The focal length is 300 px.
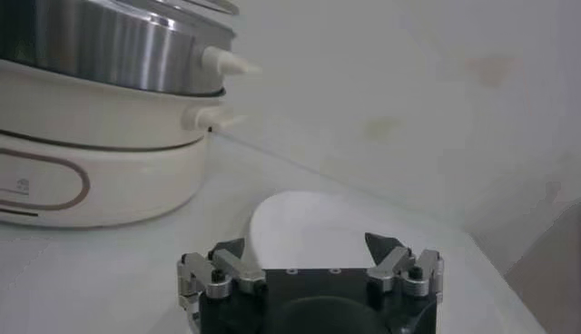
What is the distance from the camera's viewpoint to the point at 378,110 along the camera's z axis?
619 mm

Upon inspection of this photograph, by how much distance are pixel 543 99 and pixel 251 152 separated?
58.0 centimetres

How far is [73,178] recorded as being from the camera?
25.9 cm

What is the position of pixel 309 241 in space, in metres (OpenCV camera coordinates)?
(0.022, 0.092, 0.399)

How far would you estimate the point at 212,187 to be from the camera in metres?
0.46

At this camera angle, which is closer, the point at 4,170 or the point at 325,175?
the point at 4,170

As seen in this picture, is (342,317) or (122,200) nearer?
(342,317)

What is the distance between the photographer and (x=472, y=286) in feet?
1.30

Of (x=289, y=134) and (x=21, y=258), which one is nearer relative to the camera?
(x=21, y=258)

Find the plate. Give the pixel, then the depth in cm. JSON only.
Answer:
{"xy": [309, 223], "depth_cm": 43.9}

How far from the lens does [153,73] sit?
259 millimetres

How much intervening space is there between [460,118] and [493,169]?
12.7 cm

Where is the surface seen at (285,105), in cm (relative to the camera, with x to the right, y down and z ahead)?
(-1.6, -14.6, 65.4)

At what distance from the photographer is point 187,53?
0.28m

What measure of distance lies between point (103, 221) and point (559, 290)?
2.824ft

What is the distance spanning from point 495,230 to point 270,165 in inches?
19.76

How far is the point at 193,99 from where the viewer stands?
11.67 inches

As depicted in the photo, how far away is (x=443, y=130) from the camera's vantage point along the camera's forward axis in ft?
1.99

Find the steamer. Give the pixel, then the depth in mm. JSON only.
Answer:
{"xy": [100, 44], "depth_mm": 228}
